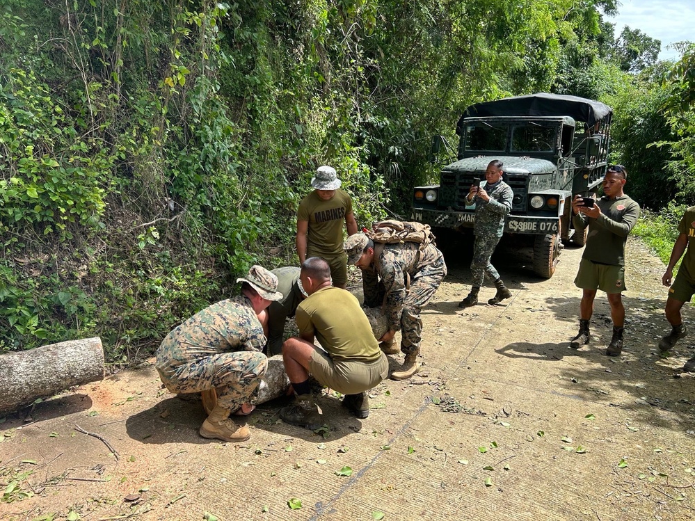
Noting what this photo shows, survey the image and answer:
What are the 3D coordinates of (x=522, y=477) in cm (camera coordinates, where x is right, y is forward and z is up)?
(103, 299, -128)

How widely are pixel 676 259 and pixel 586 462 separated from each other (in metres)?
2.50

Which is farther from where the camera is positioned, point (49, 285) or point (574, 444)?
point (49, 285)

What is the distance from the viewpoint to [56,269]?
14.1 ft

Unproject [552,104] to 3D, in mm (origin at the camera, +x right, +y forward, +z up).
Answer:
(3558, 8797, 2701)

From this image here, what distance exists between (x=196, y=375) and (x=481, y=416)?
2054 millimetres

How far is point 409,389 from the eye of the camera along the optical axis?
417cm

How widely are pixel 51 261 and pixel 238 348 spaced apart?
2.12 metres

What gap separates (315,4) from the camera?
21.0 feet

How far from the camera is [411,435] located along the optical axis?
346 centimetres

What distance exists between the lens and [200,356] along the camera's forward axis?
3.17m

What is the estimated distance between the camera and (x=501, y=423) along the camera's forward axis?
3617mm

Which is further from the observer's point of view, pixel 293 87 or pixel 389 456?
pixel 293 87

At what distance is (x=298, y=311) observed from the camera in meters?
3.37

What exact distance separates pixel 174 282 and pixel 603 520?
395 centimetres

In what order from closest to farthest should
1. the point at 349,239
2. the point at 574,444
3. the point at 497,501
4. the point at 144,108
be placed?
the point at 497,501 < the point at 574,444 < the point at 349,239 < the point at 144,108

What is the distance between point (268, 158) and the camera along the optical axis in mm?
6381

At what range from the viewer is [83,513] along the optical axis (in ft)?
8.64

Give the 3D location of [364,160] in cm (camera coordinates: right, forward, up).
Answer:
(29, 886, 175)

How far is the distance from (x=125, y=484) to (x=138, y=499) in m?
0.18

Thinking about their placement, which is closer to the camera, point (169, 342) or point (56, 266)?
point (169, 342)

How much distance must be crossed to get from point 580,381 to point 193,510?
3.23 meters

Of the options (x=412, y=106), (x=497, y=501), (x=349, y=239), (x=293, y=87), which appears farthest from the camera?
(x=412, y=106)
